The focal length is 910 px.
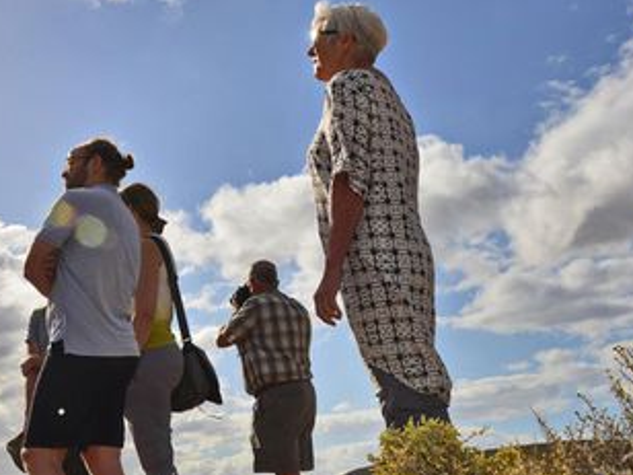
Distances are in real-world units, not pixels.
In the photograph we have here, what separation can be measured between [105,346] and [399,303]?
1.51 metres

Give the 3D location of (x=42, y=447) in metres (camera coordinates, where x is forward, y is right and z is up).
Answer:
(4.30, -1.34, -1.03)

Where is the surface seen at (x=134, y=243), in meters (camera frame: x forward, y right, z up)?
(4.84, -0.97, -0.03)

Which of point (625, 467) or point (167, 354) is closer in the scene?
point (625, 467)

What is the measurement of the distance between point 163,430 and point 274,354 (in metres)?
1.40

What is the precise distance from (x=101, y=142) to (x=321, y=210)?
1439 millimetres

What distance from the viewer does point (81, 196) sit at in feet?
15.2

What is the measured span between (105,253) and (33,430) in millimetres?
977

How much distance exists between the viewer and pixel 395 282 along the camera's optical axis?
13.4 ft

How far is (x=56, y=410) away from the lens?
4361mm

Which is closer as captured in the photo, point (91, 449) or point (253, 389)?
point (91, 449)

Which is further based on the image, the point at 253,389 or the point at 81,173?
the point at 253,389

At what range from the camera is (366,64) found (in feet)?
15.2

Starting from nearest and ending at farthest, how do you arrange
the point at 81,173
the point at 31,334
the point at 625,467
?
the point at 625,467
the point at 81,173
the point at 31,334

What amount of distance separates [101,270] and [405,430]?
6.43ft

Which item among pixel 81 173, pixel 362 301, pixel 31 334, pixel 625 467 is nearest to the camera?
pixel 625 467

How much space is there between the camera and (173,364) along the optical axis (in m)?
5.72

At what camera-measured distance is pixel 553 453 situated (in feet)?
10.9

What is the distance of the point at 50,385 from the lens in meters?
4.40

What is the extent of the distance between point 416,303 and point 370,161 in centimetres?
66

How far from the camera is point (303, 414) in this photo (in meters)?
6.78

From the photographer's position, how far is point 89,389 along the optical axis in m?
4.49

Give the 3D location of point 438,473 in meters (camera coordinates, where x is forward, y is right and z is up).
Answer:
(3.24, 0.42, -0.82)
